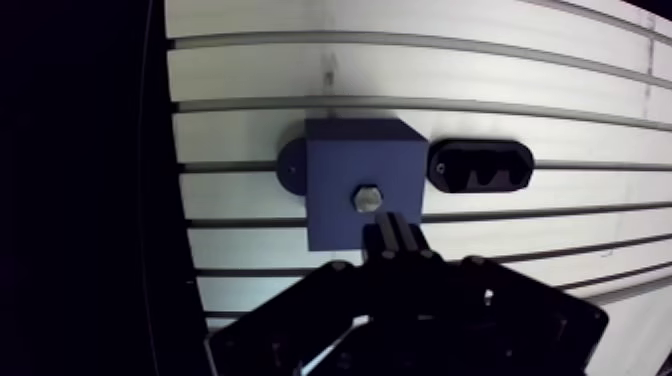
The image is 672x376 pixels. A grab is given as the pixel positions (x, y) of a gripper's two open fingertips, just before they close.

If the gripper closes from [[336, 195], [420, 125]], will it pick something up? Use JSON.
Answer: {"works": false, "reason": "finger_hits_object"}

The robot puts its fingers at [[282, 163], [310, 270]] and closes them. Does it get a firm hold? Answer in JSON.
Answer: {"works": false, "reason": "slips"}

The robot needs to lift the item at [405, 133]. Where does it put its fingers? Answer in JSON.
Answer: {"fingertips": [[344, 112], [365, 231]]}

